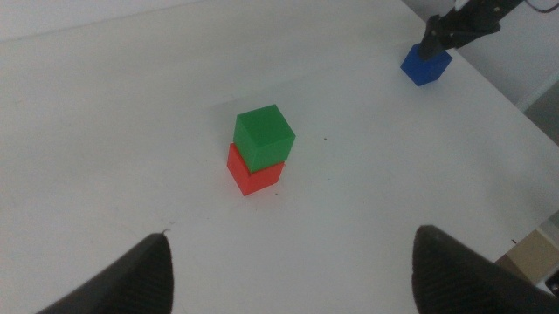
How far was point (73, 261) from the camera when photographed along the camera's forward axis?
1.371ft

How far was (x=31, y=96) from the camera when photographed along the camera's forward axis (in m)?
0.524

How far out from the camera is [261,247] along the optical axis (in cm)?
46.0

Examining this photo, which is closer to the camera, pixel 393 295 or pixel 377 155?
pixel 393 295

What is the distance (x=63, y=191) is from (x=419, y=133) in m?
0.486

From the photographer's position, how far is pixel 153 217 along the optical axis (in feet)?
1.504

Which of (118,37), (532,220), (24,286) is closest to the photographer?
(24,286)

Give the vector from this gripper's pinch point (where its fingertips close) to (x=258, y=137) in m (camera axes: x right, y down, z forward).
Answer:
(-0.030, -0.052, 0.303)

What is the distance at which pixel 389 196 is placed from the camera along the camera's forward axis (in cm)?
52.8

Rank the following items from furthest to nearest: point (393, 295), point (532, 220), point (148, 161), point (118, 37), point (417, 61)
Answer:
1. point (417, 61)
2. point (118, 37)
3. point (532, 220)
4. point (148, 161)
5. point (393, 295)

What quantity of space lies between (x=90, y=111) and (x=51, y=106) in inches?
1.93

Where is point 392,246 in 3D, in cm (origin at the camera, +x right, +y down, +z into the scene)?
(13.4, 10.8, 48.9)

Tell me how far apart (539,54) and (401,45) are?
31.3 centimetres

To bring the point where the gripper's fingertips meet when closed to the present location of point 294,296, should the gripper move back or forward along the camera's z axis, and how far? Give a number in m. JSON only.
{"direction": "forward", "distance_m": 0.317}

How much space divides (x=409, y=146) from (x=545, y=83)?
430 millimetres

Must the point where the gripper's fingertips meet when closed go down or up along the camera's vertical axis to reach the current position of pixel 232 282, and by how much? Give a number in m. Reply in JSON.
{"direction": "down", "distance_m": 0.106}

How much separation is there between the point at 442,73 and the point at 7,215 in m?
0.659

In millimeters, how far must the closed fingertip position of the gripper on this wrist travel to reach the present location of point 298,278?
346

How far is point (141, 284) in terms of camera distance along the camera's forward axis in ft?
0.313

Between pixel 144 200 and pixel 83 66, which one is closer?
pixel 144 200

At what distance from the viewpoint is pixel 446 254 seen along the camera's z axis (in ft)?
0.315

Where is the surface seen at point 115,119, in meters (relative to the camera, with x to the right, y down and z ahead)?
(-0.222, -0.053, 0.525)

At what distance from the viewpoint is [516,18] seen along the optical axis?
0.790 metres

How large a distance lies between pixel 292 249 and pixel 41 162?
0.317m

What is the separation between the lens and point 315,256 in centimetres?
46.4

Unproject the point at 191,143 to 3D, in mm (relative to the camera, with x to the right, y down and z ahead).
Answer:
(-122, -21, 523)
